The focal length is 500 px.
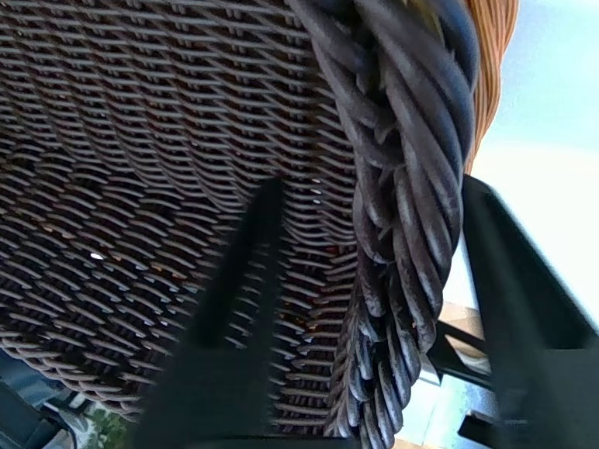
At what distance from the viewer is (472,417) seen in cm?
42.3

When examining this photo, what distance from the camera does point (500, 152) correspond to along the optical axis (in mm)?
285

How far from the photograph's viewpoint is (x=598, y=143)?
258 mm

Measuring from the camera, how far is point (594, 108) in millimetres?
247

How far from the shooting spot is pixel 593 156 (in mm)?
263

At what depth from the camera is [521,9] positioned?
22.9cm

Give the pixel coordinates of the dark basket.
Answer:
(404, 189)
